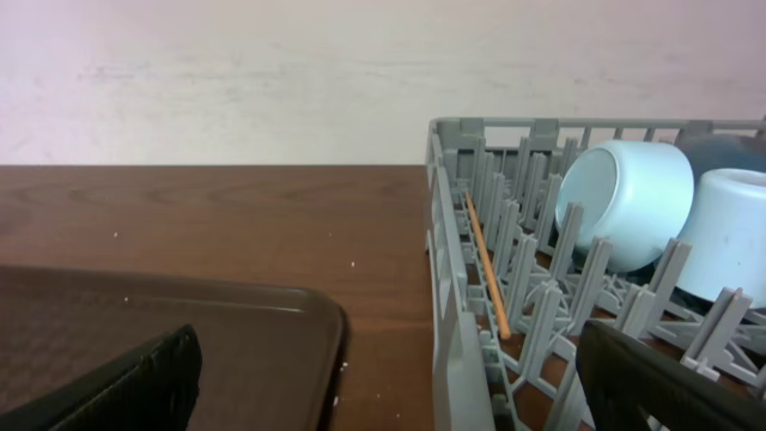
Input: What is the fingertip distance to the tray at (x=78, y=315)? (in centimetres) Leave out the unit.
Output: 36.1
